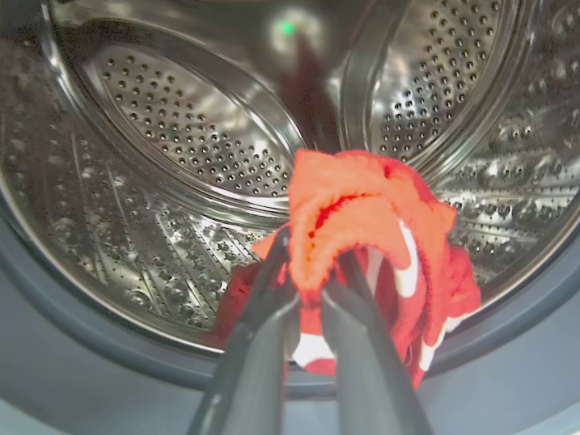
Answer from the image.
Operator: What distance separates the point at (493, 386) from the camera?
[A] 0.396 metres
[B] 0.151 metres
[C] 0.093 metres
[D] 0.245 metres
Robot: [D]
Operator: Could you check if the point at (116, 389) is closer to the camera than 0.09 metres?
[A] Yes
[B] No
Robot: [B]
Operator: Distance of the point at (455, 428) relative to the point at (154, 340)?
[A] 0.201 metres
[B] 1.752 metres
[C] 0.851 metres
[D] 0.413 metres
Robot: [A]
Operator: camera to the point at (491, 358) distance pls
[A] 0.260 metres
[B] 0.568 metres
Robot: [A]
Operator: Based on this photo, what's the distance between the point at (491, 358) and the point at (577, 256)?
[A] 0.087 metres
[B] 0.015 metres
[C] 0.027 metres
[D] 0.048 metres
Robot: [A]
